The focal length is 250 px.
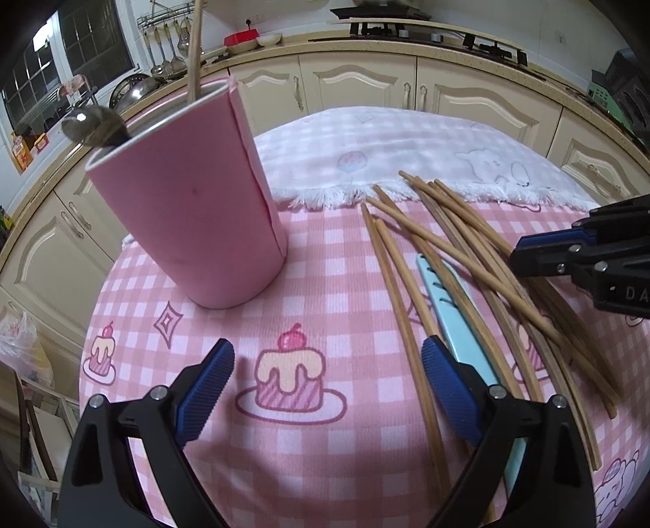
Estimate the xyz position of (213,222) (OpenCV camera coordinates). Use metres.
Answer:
(-0.049, -0.021, 0.097)

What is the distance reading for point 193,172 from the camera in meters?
0.077

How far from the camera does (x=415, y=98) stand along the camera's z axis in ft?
1.809

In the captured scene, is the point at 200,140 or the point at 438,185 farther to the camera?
the point at 438,185

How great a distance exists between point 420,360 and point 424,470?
0.057 meters

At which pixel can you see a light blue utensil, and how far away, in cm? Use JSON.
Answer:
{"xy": [454, 312], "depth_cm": 12.1}

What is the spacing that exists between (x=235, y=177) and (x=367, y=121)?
232 mm

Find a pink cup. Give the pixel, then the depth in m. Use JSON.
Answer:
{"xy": [190, 202], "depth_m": 0.084}

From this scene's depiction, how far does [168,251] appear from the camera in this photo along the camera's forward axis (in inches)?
3.86

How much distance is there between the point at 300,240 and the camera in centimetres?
16.5

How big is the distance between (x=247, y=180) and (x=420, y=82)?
0.685 m

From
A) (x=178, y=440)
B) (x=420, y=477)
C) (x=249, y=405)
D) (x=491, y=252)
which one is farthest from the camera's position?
(x=491, y=252)

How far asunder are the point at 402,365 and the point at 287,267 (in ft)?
0.291

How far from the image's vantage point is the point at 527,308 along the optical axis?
110mm

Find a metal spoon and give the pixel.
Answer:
[94,126]

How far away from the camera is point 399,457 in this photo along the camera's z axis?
87 mm

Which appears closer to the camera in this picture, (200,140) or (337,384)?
(200,140)

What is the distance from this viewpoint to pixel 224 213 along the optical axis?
3.90 inches

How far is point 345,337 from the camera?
125 millimetres

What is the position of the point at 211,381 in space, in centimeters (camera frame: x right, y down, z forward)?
(-4.6, 4.4, 8.5)
